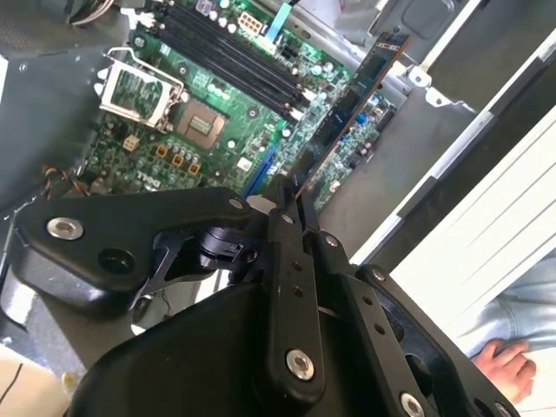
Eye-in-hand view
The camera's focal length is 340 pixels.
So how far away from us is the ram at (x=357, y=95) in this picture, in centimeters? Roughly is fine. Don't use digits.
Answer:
fourteen centimetres
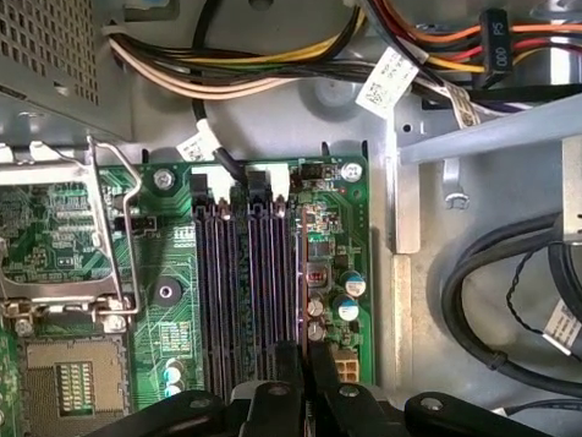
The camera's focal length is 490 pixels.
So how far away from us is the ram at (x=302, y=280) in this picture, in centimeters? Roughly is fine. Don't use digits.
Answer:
nineteen centimetres
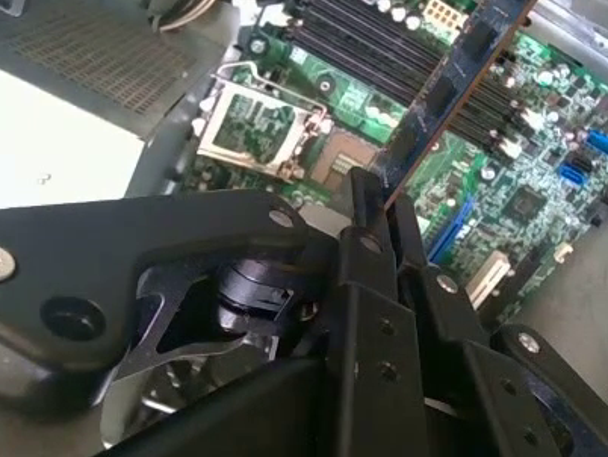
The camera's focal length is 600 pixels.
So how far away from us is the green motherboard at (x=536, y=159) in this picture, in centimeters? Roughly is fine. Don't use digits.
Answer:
thirty-six centimetres
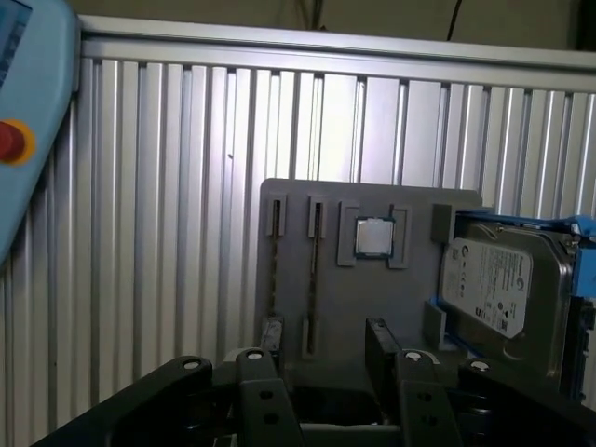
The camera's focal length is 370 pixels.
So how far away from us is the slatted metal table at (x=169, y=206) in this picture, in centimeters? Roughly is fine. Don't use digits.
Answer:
thirty-four centimetres
